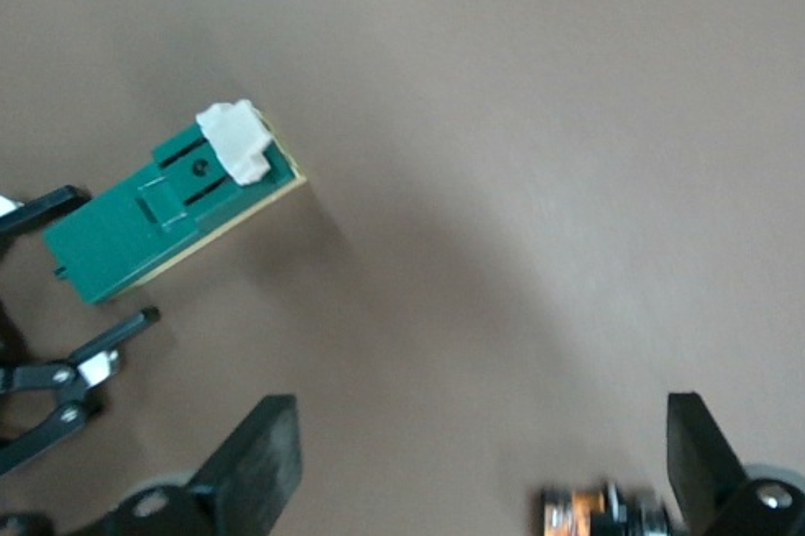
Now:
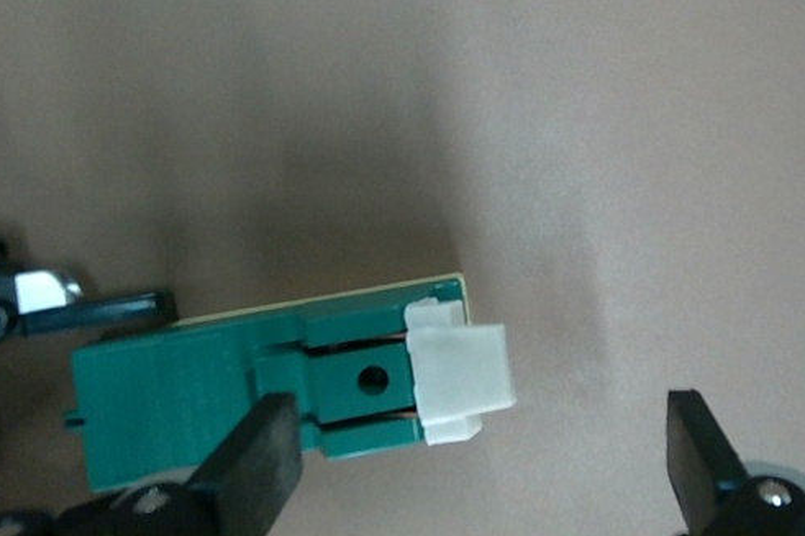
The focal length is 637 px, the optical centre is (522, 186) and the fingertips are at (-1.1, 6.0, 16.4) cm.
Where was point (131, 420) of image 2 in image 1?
[89, 254]
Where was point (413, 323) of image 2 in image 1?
[203, 122]
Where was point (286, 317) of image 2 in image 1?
[151, 164]
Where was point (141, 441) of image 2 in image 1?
[100, 263]
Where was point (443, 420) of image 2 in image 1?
[237, 165]
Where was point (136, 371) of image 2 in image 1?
[80, 228]
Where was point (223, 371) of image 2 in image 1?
[128, 208]
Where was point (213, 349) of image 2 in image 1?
[118, 199]
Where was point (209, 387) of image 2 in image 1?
[124, 220]
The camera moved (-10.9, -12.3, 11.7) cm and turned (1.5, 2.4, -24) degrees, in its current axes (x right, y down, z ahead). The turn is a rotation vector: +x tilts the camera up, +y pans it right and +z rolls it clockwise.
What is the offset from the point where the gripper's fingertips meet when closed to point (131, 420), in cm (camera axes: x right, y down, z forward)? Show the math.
Same point in image 1: (89, 254)
Lens distortion: small
Without the rotation = (89, 254) rotated by (-1.5, -2.4, 24) degrees = (56, 79)
Shift in y = 79 - 420 = -341 px
Pixels from centre = 79 - 186 = -107 px
Depth = (focal length * move down - pixels from centre * move ahead) / shift = (637 * (-12.3) - (-107) * 11.7) / (-341) = (-7835.1 - (-1251.9)) / (-341) = -6583.2 / (-341) = 19.3 cm
Right of the camera ~ -12.0 cm
Down from the camera ~ 7.2 cm
Offset = (right, down, depth) - fingertips = (-12.0, 7.2, 19.3) - (-1.1, 6.0, 16.4) = (-10.9, 1.2, 2.9) cm
Between the fingers? no
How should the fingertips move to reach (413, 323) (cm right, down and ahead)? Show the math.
Same point in image 1: (203, 122)
Lens distortion: small
Without the rotation = (203, 122) rotated by (-1.5, -2.4, 24) degrees = (223, 6)
Shift in y = 6 - 323 = -317 px
Pixels from centre = 6 - 186 = -180 px
Depth = (focal length * move down - pixels from centre * move ahead) / shift = (637 * (-12.3) - (-180) * 11.7) / (-317) = (-7835.1 - (-2106)) / (-317) = -5729.1 / (-317) = 18.1 cm
Right of the camera = (x - centre x) * depth / focal length = (413 - 522) * 18.1 / 637 = -3.1 cm
Down from the camera = (y - centre y) * depth / focal length = (323 - 186) * 18.1 / 637 = 3.9 cm
Offset = (right, down, depth) - fingertips = (-3.1, 3.9, 18.1) - (-1.1, 6.0, 16.4) = (-2.0, -2.1, 1.7) cm
Between the fingers? no
